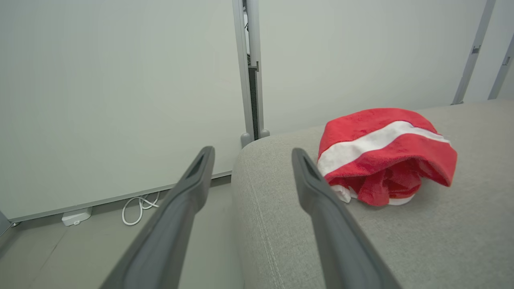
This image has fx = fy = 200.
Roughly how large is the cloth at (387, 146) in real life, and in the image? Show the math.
True size ≈ 13.3 cm
Edge pixels: (387, 108), (387, 204)
Size in pixels = 204 - 108 = 96 px
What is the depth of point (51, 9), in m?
0.454
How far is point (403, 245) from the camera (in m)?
0.204
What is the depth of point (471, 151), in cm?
32.5
